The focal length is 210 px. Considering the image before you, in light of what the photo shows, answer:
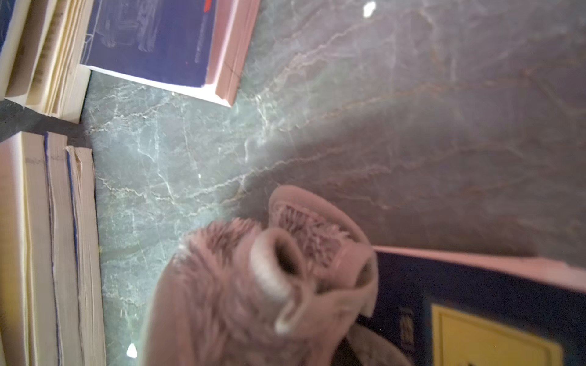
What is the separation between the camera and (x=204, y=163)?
131 mm

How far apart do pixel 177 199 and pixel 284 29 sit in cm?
11.8

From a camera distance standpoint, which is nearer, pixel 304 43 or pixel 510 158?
pixel 510 158

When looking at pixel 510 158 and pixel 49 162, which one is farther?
pixel 49 162

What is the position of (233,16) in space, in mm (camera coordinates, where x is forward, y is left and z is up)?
(109, 29, 81)

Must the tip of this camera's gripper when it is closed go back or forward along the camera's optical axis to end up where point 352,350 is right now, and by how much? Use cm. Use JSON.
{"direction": "back", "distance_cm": 3.5}

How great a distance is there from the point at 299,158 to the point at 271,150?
0.017 meters

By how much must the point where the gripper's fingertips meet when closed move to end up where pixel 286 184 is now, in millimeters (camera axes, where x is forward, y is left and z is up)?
(20, 2, 49)

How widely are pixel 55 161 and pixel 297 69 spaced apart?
17.5cm

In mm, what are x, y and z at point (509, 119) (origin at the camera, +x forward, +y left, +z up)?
(87, -93, 24)

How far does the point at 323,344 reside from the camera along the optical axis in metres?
0.060

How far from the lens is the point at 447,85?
9.4 cm

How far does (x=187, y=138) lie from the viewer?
13.6cm

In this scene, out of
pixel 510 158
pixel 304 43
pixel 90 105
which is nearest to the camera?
pixel 510 158

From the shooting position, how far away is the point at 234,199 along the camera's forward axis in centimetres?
12.4

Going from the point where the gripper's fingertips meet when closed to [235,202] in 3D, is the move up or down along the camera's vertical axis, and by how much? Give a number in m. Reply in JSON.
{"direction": "up", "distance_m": 0.039}

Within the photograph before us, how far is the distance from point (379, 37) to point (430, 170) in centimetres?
6.6

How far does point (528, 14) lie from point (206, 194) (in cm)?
17.5

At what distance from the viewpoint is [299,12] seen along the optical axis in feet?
0.380

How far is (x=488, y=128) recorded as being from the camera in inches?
3.50

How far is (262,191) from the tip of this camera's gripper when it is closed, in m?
0.053

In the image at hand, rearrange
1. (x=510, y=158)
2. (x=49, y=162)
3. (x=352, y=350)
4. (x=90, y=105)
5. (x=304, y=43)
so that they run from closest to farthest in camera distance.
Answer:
(x=352, y=350) → (x=510, y=158) → (x=304, y=43) → (x=49, y=162) → (x=90, y=105)

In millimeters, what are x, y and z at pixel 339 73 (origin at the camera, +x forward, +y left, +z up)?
(108, -27, 53)

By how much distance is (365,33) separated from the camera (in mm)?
105

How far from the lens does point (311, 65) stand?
113 mm

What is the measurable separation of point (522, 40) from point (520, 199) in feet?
0.206

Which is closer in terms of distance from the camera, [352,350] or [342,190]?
[352,350]
